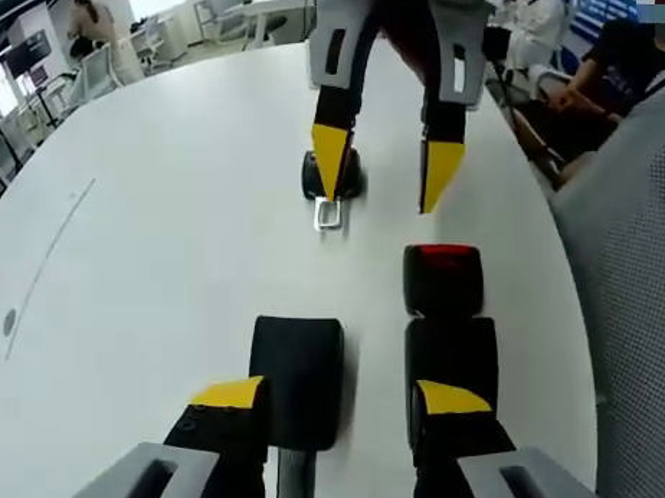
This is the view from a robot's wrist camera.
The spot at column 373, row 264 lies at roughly 225 mm from the camera.
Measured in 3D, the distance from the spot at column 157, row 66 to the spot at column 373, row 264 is 4224 mm.
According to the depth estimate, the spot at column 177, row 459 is 52 mm from the camera.
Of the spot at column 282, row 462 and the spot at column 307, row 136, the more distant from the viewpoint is the spot at column 307, row 136.
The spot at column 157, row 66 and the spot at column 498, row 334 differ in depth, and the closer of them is the spot at column 498, row 334.
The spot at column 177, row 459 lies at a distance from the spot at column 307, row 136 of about 327 mm.
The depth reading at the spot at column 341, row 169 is 186 mm.
